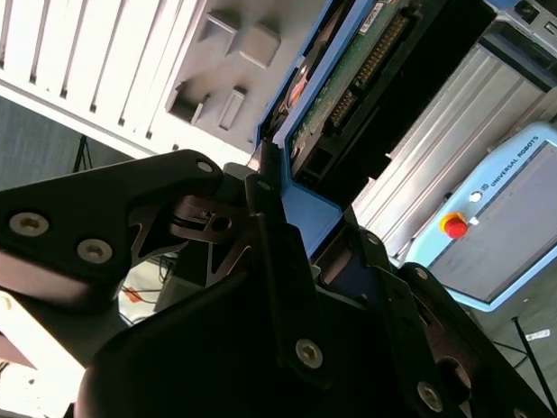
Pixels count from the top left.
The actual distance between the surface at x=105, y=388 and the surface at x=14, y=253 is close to three centimetres.
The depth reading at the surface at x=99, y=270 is seven centimetres.
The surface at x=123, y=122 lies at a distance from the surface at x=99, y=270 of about forty-eight centimetres.
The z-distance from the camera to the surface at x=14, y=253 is six centimetres.
